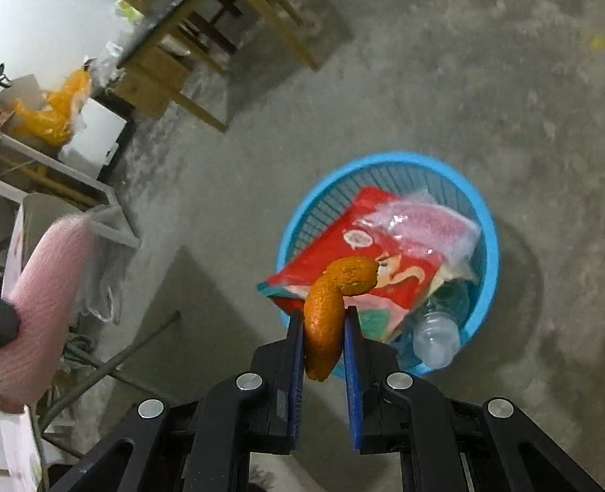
Need to know if the concrete floor at (584, 104) is further from the camera than the plastic wrapper at (425, 220). Yes or no? Yes.
I want to know how far the spot at pixel (469, 260) is from the camera. (in centimeters) Approximately 28.4 cm.
Out of the orange peel at (332, 310) and the spot at pixel (472, 367), which one is the farther away? The spot at pixel (472, 367) sits farther back.
Guess how far the trash basket at (488, 231) is from the lens. (in centimeters) It's 26.5 cm away.
What's the z-distance of the spot at pixel (94, 116) from the camera (centimeters)? Roughly 131.9 cm from the viewpoint.
How far does the camera sit from the spot at pixel (217, 308) (centimeters)? About 75.5 cm.
Check whether the distance from the camera to the spot at pixel (478, 135) is below 80 cm. Yes or no? Yes.
From the camera, how far is the spot at pixel (234, 248) (centimeters)? Maybe 77.5 cm.
